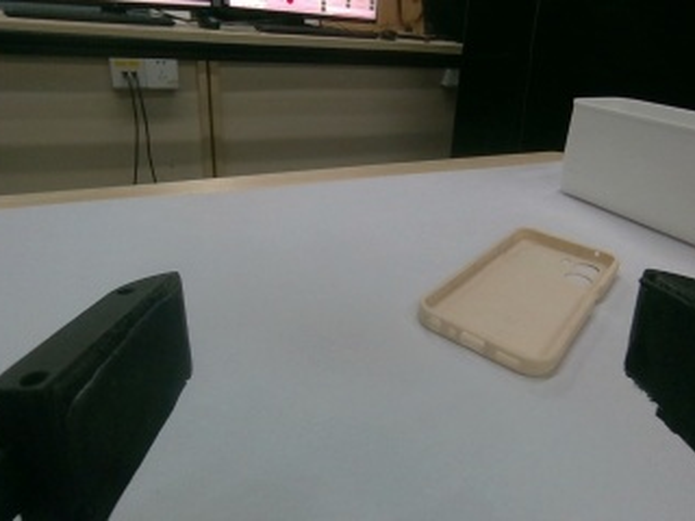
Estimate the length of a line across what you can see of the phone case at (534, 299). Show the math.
Physical span ≈ 8.1 cm
Edge pixels: (467, 265), (582, 323)
Span in pixels = √((582 − 467)² + (323 − 265)²) = 129 px
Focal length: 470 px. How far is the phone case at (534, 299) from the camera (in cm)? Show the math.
Depth = focal length × physical span ÷ span in pixels = 470 × 8.1 ÷ 129 = 29.5 cm
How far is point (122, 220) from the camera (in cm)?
34.9
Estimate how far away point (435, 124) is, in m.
1.88
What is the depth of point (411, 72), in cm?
172.1
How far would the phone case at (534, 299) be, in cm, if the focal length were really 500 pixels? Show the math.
Depth = focal length × physical span ÷ span in pixels = 500 × 8.1 ÷ 129 = 31.4 cm
